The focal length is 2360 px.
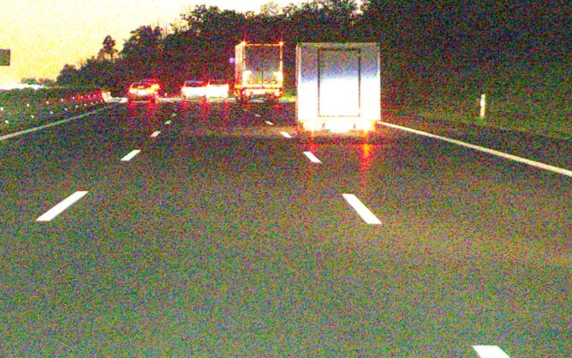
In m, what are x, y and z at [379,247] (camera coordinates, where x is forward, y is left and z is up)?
(21.12, -0.84, -0.61)

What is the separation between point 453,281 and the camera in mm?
17682

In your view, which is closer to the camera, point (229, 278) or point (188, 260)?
point (229, 278)

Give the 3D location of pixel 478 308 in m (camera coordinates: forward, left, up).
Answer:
(15.58, -1.27, -0.85)

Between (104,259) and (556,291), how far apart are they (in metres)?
4.17

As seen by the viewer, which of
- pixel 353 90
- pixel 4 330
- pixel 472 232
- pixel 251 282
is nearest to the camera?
pixel 4 330

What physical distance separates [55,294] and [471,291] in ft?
9.74

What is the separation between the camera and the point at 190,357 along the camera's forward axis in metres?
12.8

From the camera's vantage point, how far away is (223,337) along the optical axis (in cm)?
1386

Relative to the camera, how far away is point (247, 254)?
19918mm

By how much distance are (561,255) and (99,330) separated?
7023 mm

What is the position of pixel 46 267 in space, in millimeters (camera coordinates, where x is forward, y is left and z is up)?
(18541, 1876, -689)

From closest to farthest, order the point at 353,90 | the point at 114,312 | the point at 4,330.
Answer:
the point at 4,330 → the point at 114,312 → the point at 353,90

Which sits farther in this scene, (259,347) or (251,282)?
(251,282)

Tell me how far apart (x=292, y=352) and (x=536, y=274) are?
18.6ft

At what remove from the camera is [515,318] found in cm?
1512

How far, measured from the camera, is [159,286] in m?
17.0

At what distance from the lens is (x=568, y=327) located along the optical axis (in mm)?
14542

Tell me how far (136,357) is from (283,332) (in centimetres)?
153

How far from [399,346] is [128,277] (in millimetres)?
4813

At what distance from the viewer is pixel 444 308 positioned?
15.6 metres

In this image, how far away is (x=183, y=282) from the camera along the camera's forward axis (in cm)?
1742

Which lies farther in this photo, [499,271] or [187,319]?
[499,271]
